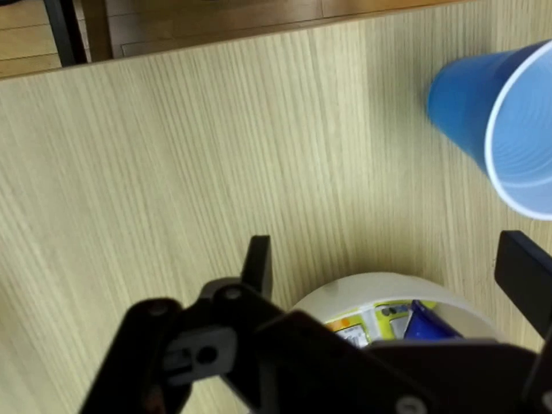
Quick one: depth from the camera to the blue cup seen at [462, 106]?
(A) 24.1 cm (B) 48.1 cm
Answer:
A
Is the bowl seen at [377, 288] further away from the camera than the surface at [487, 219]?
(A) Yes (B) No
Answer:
B
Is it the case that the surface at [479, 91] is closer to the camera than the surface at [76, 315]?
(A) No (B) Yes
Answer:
B
